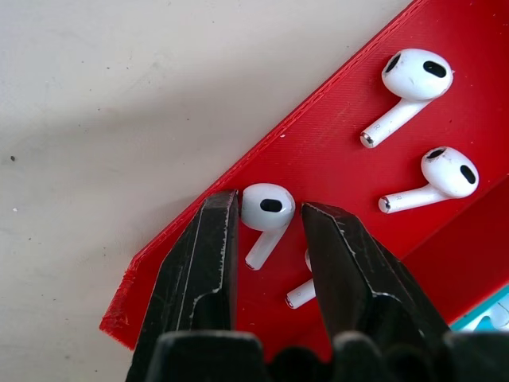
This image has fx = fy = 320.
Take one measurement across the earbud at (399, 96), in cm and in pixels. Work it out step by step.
Physical size ≈ 1.7 cm
Opposite edges: (382, 74), (414, 115)
Apparent size = sqrt((414 - 382)^2 + (115 - 74)^2) = 52 px
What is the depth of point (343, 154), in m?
0.107
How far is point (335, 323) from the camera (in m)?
0.074
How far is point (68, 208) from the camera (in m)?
0.098
